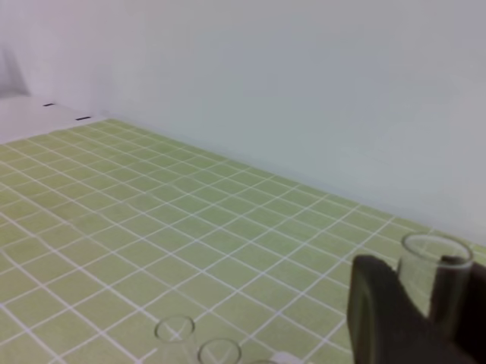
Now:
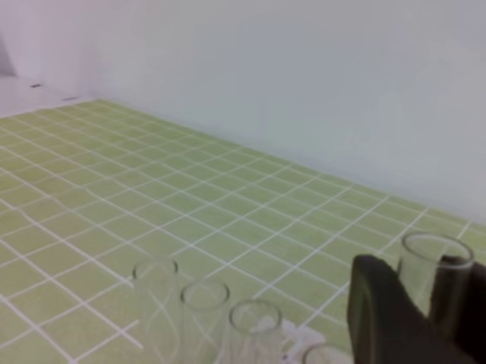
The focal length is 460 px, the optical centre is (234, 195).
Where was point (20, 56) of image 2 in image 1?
[33, 75]
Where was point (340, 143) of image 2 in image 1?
[346, 165]
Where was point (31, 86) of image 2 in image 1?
[44, 105]
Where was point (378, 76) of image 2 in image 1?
[382, 102]
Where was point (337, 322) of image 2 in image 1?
[343, 350]
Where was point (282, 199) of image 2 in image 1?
[289, 222]
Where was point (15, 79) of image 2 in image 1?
[29, 98]
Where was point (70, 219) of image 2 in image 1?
[86, 246]
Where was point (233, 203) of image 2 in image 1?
[242, 227]
